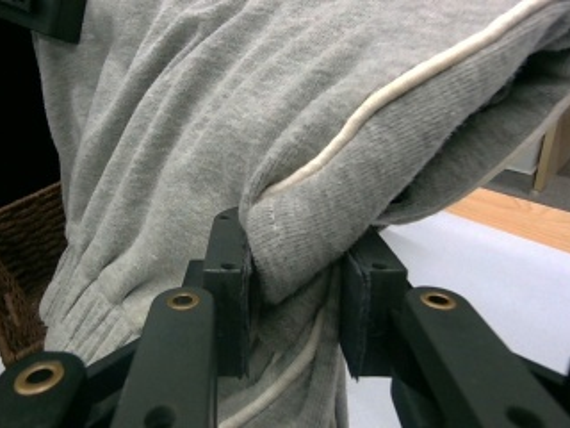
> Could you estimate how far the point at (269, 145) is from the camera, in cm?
Looking through the camera, the point at (269, 145) is about 9.2 centimetres away.
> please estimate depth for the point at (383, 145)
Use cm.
Relative to the camera, the point at (383, 145) sits at a depth of 7.7 centimetres.
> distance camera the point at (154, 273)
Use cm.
In camera coordinates, the point at (154, 273) has a depth of 12.4 centimetres.
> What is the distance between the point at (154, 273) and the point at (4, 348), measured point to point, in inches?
As the crow flies, the point at (154, 273) to the point at (4, 348) is 7.6 inches.
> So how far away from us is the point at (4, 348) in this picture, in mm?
The camera sees the point at (4, 348) at a depth of 237 millimetres.
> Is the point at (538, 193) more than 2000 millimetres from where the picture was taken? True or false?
False.
